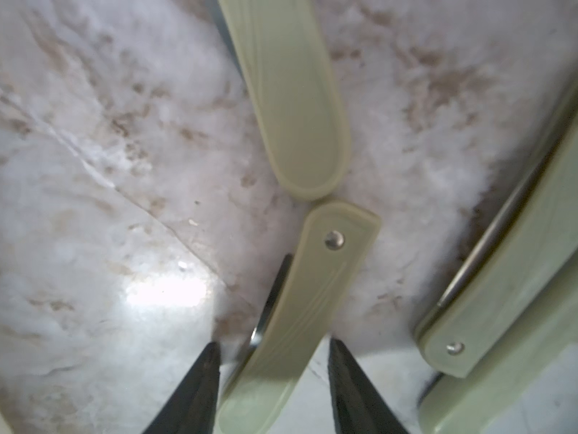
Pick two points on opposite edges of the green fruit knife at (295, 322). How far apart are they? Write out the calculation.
Physical span ≈ 2.2 cm
Endpoints: (265, 307), (323, 337)
Span in pixels = √((323 - 265)² + (337 - 307)²) = 65 px
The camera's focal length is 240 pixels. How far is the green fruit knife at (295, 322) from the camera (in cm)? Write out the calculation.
Depth = focal length × physical span / span in pixels = 240 × 2.2 / 65 = 8.1 cm
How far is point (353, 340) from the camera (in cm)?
9.5
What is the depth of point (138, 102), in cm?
6.9
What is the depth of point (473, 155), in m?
0.073
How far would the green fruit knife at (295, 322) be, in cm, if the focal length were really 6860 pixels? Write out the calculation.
Depth = focal length × physical span / span in pixels = 6860 × 2.2 / 65 = 232.2 cm
